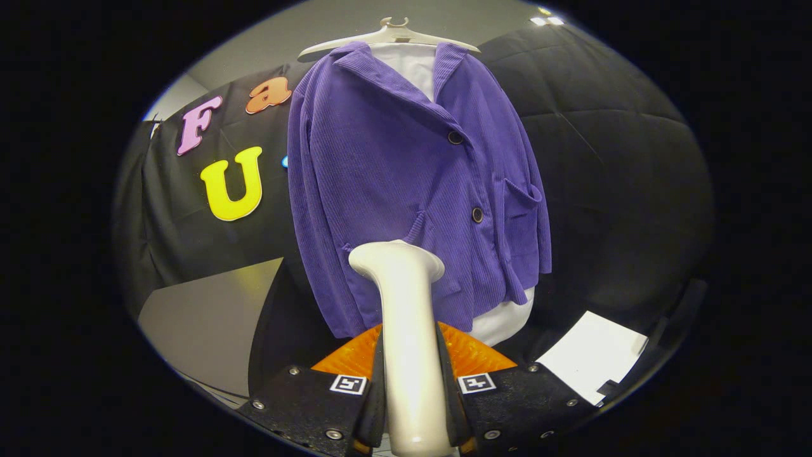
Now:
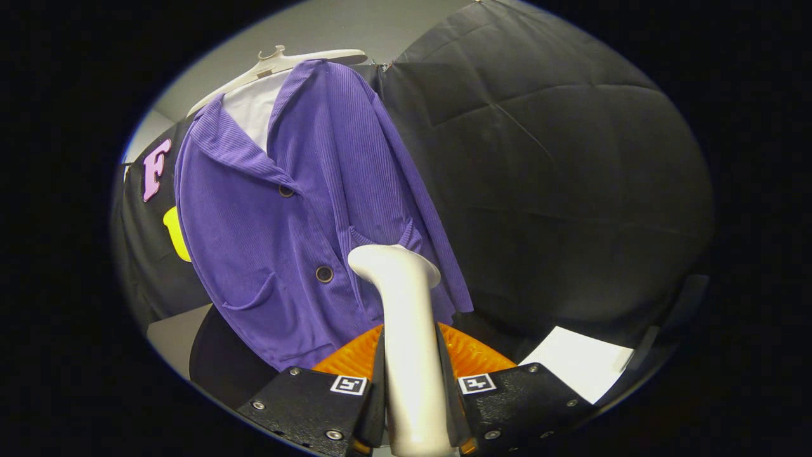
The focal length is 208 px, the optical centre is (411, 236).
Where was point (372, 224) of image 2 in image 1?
[511, 181]
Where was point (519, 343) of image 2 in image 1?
[541, 334]
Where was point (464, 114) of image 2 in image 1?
[530, 116]
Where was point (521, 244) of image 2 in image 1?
[568, 233]
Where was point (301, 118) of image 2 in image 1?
[462, 89]
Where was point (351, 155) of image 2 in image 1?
[498, 128]
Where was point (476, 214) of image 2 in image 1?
hidden
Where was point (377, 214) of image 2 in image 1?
[514, 176]
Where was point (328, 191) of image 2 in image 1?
[487, 149]
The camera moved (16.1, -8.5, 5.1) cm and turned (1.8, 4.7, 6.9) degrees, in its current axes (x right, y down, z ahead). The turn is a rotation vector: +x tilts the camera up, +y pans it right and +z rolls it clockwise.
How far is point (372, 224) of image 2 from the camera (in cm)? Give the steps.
In image 1: (511, 181)
Lens distortion: too large to triangulate
Depth by eye ~ 24.1 cm
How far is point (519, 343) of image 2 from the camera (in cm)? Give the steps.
In image 1: (541, 334)
Lens distortion: too large to triangulate
Depth by eye ~ 73.3 cm
